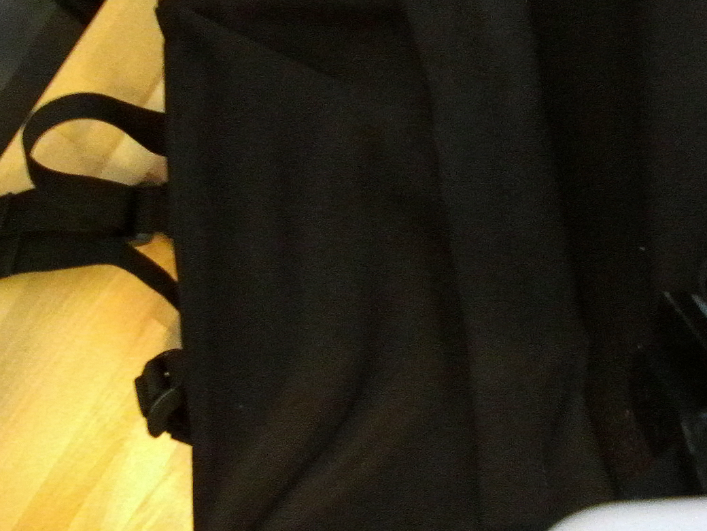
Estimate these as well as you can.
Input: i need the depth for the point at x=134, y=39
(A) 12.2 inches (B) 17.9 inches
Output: B
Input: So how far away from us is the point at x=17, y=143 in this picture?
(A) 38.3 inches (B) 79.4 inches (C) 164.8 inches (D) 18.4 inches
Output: D
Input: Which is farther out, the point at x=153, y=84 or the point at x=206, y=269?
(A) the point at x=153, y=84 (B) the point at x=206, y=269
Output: A
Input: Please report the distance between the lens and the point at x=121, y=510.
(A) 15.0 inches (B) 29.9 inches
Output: A
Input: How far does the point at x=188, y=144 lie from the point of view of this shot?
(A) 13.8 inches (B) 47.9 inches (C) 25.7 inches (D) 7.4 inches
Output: A
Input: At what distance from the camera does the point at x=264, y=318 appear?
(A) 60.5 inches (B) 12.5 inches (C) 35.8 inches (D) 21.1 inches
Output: B
